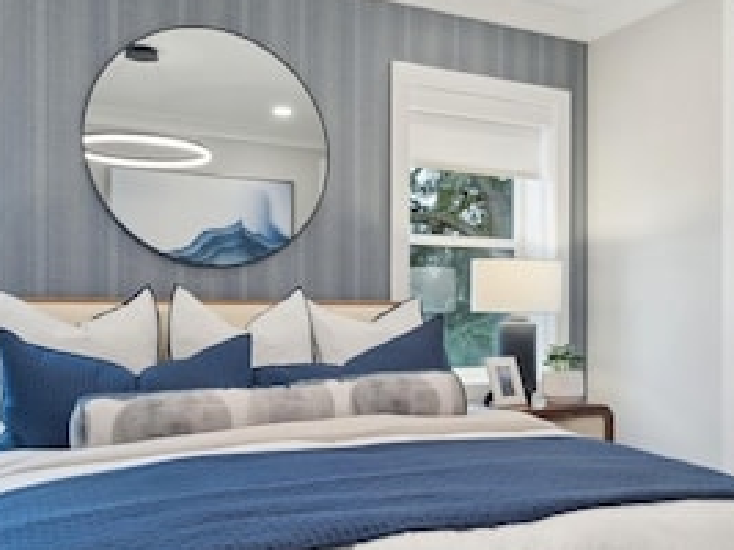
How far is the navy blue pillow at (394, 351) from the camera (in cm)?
303.7
